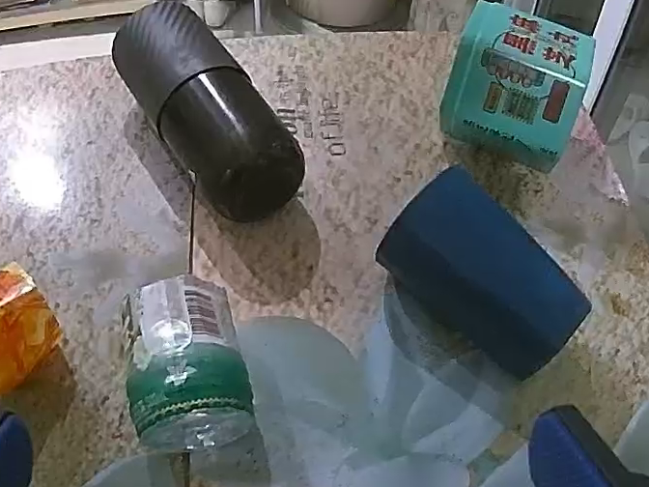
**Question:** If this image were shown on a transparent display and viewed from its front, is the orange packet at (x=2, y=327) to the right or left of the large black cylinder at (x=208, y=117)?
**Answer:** left

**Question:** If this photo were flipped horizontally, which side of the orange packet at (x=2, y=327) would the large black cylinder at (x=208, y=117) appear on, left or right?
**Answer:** left

